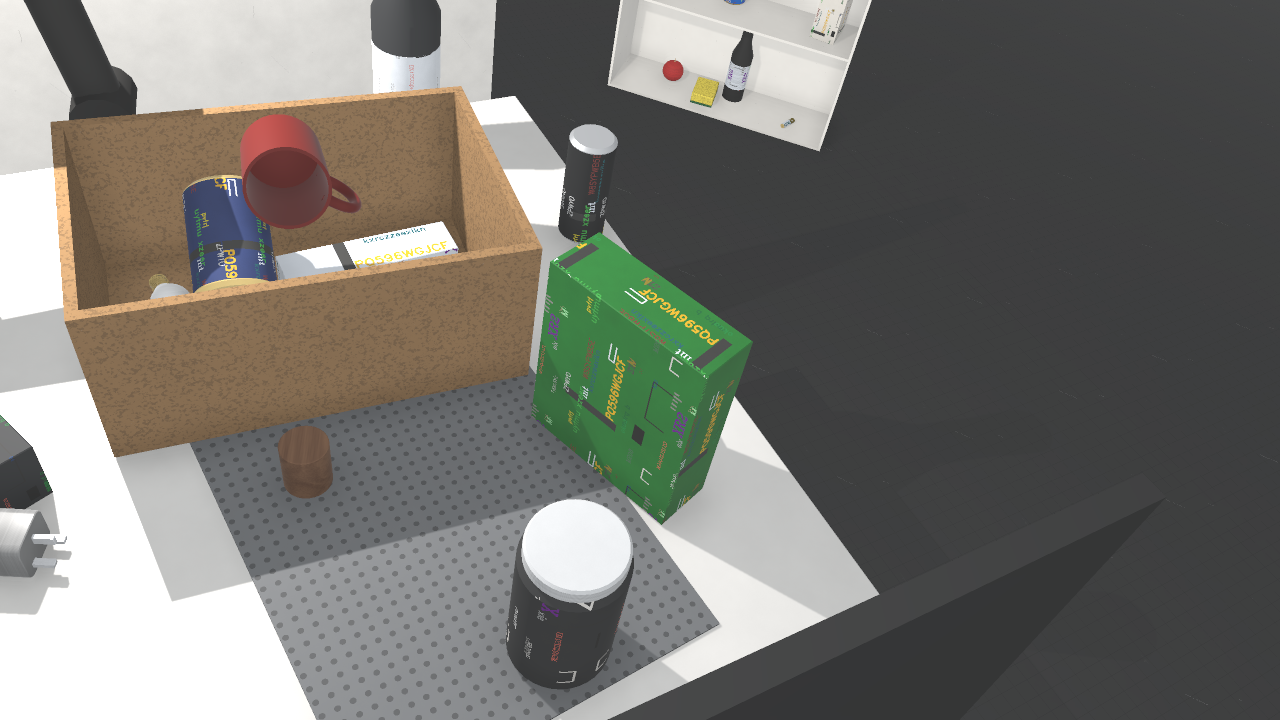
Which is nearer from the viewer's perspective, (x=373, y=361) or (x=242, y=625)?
(x=242, y=625)

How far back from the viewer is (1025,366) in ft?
7.684

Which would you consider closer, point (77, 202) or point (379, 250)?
point (77, 202)

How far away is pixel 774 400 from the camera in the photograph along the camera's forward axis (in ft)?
7.034

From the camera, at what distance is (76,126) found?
91.1cm

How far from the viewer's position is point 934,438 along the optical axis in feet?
7.028

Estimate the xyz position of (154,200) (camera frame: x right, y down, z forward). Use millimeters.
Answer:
(-480, -158, 996)

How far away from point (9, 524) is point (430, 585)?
326 millimetres

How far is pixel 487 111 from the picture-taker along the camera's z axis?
1.323 m

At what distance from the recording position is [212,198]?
925mm

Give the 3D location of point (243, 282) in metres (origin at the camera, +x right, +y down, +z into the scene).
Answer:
(-0.360, -0.070, 0.913)

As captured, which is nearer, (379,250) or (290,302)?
(290,302)

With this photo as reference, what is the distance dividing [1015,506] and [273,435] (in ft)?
5.225

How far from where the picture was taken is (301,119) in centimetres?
99.4

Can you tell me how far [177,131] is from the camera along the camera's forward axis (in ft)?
3.124

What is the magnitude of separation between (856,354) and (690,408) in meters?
1.542

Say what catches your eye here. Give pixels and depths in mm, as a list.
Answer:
- mug (288, 175): 965 mm
- plug (25, 542): 777 mm

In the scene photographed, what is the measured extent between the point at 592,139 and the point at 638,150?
1628 millimetres
